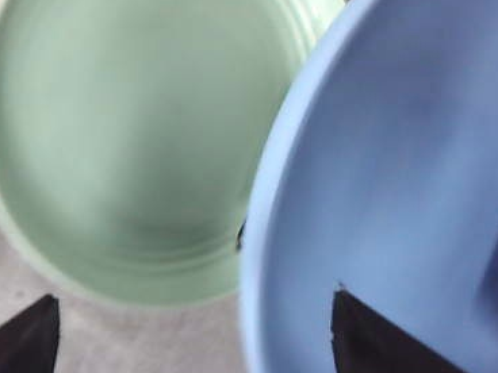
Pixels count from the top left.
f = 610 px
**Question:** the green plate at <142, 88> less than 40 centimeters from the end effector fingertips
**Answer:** Yes.

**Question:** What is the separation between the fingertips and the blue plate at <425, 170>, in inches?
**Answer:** 5.2

